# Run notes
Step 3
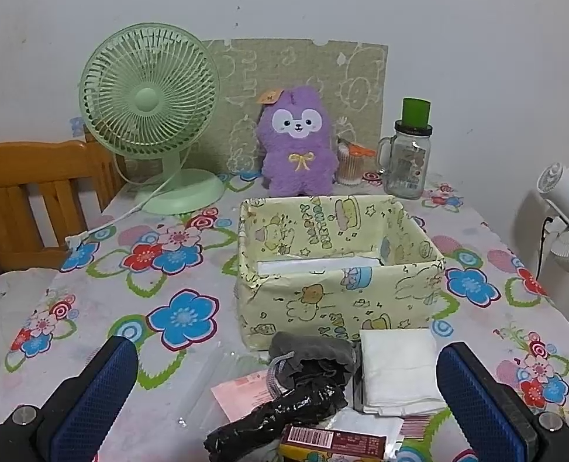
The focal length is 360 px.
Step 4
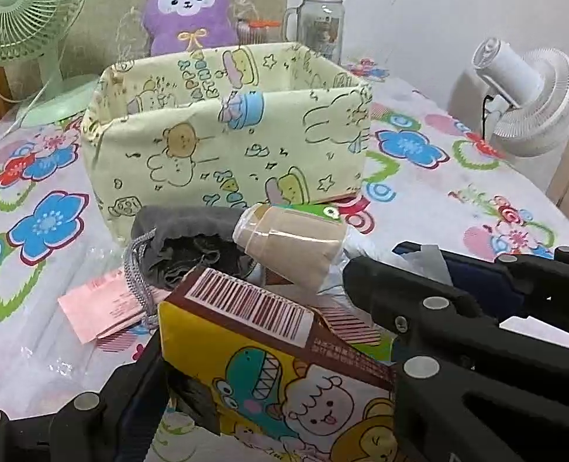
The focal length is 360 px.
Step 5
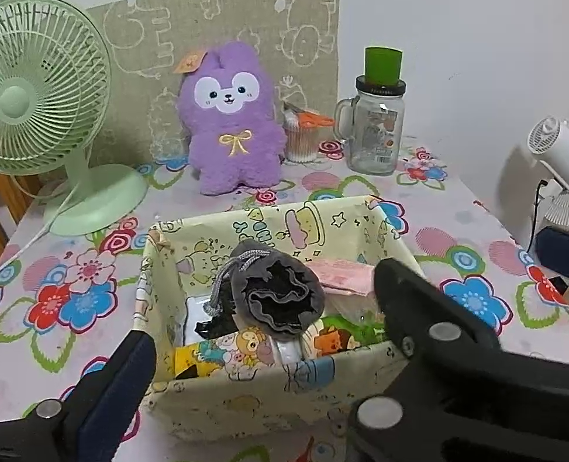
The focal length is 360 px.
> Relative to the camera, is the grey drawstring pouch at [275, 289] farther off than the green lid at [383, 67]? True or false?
False.
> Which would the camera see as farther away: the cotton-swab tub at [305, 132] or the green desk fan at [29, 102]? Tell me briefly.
The cotton-swab tub is farther.
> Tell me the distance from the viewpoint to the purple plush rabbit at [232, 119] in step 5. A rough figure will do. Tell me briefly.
Roughly 46 centimetres from the viewpoint.
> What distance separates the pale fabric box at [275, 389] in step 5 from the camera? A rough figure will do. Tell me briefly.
Maybe 18 centimetres.
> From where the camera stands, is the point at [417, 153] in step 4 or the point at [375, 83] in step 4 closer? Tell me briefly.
The point at [417, 153] in step 4.
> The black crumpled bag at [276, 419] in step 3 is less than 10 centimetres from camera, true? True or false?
False.
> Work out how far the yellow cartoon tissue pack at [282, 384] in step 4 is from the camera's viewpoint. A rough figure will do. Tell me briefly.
About 7 centimetres.
